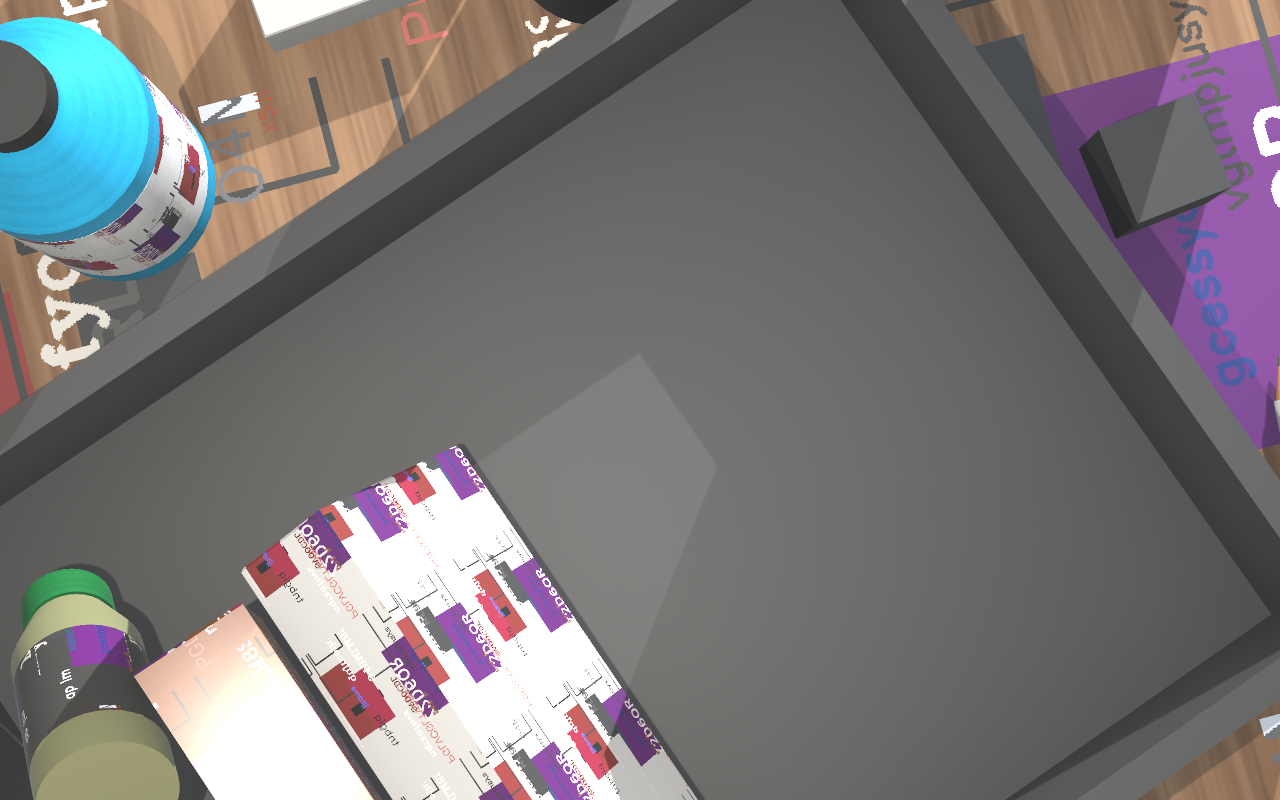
Input: At what distance from the camera does the surface at column 237, row 554 appear?
Output: 77.2 cm
Input: depth from camera for the bottle seen at column 86, row 697
Output: 66.5 cm
Input: what depth is the block seen at column 1154, row 166 at
Output: 75.1 cm
Input: quick q: the surface at column 495, row 1 farther from cam than the surface at column 367, row 616?
Output: Yes
Input: Check whether the distance from the camera to the surface at column 1213, row 202 is below 52 cm.
Output: No
Input: Could you estimate how far the surface at column 1014, row 281 is from the camera?
Output: 77.9 cm
